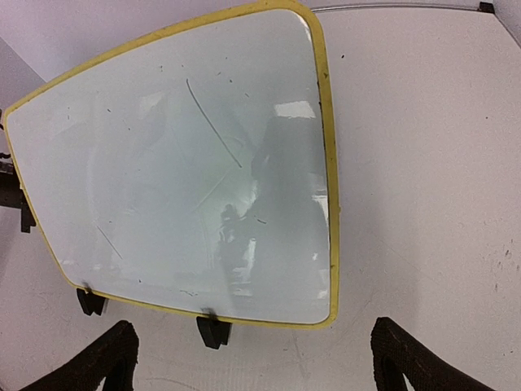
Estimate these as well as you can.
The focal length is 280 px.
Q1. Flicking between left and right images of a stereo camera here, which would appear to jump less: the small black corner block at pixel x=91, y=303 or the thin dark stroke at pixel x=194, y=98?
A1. the small black corner block

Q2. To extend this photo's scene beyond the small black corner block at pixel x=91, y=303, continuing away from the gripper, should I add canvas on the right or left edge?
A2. left

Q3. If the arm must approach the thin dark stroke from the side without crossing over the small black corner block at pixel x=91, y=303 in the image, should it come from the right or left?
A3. right

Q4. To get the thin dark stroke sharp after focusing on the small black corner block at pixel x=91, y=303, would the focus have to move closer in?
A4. yes

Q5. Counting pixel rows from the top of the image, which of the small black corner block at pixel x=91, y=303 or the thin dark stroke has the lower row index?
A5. the thin dark stroke

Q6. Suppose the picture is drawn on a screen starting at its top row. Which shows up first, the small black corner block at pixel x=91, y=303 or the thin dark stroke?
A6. the thin dark stroke

